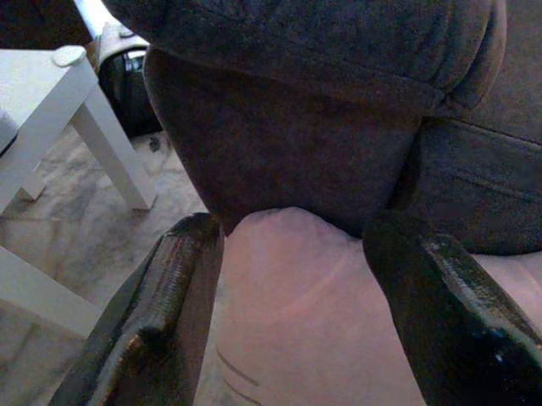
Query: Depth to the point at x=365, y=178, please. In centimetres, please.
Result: about 32.0cm
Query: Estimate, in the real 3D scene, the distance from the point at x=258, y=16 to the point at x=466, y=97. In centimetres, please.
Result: about 13.9cm
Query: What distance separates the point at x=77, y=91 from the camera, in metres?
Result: about 0.509m
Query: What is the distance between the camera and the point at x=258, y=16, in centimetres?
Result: about 17.9cm
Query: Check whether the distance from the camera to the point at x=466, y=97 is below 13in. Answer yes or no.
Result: yes
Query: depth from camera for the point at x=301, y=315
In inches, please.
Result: about 13.4in
